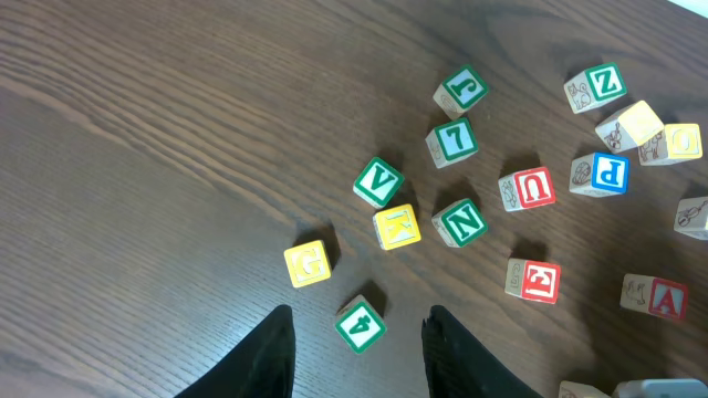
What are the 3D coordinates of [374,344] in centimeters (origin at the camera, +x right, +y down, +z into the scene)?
(1.5, 12.2, 30.1)

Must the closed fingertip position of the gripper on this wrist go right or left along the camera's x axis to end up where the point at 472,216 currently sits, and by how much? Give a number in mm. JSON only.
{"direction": "right", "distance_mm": 93}

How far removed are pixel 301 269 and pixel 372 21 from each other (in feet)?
0.765

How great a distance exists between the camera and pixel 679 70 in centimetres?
33.7

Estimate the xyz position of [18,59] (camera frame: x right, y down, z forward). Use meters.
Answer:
(-0.301, -0.125, 0.317)

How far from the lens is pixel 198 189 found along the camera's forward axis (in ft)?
1.017

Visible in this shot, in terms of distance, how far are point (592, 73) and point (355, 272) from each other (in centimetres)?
26.3

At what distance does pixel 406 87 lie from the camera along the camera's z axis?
1.071ft

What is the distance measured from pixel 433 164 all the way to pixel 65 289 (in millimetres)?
329

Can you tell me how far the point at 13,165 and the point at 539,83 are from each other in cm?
47.2

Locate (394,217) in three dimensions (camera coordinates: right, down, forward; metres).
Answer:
(0.030, 0.014, 0.282)

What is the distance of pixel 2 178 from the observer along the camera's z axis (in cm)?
30.5

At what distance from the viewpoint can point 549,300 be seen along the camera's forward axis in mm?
279

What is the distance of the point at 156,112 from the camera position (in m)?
0.316

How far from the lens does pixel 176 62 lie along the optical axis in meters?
0.322

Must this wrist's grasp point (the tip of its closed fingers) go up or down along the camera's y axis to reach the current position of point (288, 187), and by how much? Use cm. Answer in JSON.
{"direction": "up", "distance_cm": 4.4}

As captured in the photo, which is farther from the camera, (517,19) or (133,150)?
(517,19)

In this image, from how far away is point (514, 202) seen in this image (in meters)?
0.298

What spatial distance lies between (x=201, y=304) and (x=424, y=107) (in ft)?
0.844

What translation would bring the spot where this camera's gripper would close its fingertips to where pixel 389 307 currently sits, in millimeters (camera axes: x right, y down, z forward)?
(29, 58, 209)

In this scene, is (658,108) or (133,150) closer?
(133,150)

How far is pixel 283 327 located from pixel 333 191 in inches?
9.20

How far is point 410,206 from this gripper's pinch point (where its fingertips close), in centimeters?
19.6

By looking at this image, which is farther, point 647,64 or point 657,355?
point 647,64

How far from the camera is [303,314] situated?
0.990 feet
